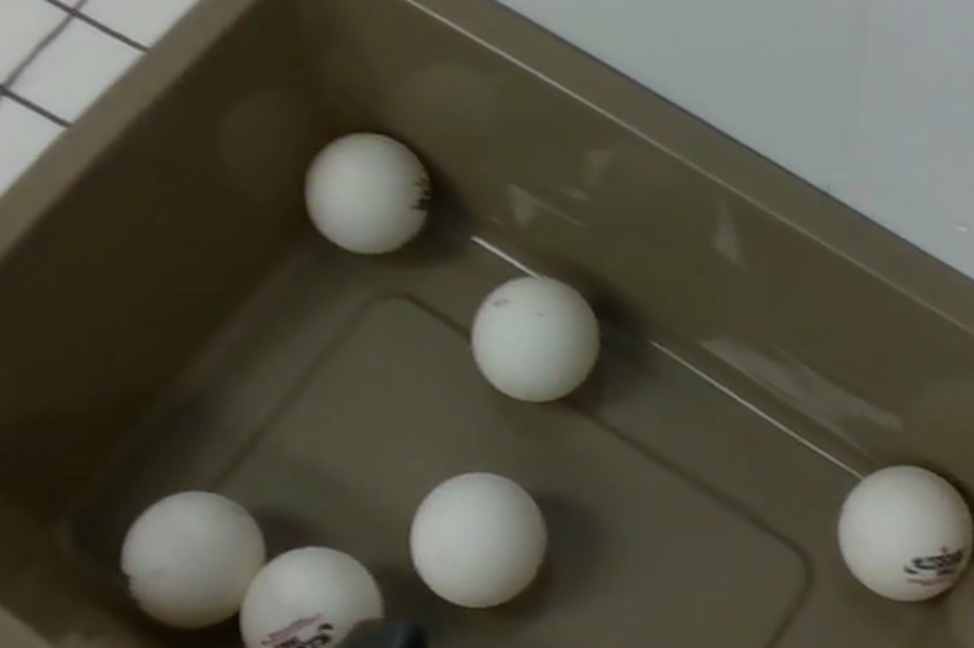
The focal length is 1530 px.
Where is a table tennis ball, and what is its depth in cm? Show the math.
Pixel: (191, 552)
Opposite edges: (158, 620), (220, 496)
Span in pixels = √((220 − 158)² + (620 − 496)²) = 139 px
True span ≈ 3.9 cm
Distance = focal length × true span / span in pixels = 1530 × 3.9 / 139 = 42.9 cm
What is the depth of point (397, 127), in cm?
51.4
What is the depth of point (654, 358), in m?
0.512
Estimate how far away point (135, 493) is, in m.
0.490
